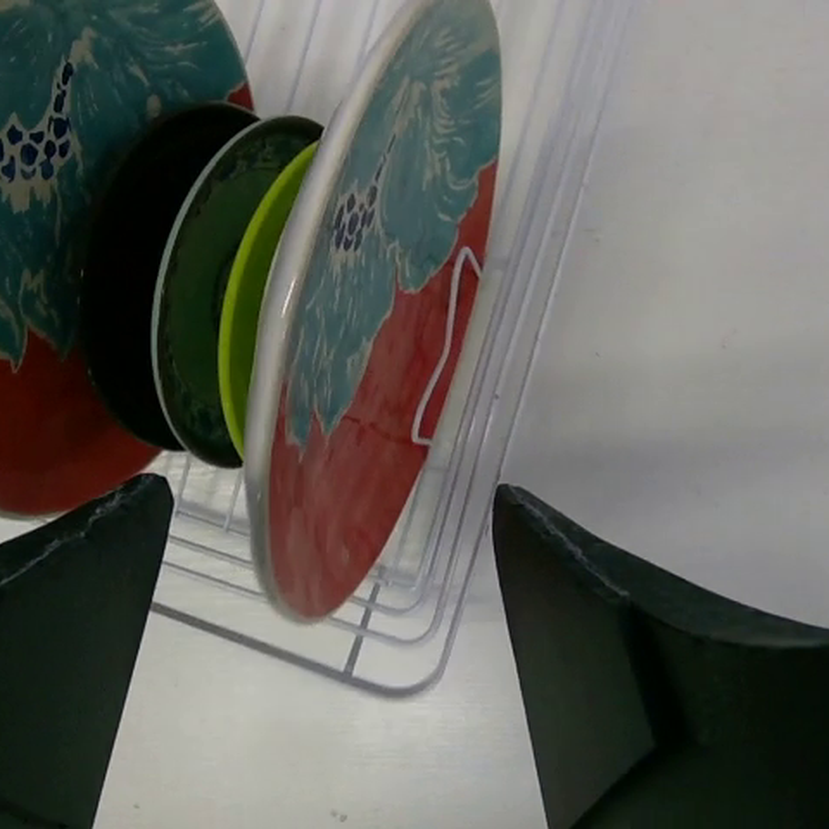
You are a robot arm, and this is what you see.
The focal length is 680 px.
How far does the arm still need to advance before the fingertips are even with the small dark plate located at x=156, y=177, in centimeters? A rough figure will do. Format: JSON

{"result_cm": 13}

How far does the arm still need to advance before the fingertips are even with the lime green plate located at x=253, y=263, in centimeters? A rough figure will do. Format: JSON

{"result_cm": 10}

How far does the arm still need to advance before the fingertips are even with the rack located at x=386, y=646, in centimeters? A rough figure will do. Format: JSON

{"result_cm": 6}

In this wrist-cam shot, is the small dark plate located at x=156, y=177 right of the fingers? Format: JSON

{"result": false}

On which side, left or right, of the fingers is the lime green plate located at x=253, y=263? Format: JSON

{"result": "left"}

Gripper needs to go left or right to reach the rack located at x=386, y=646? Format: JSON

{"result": "right"}

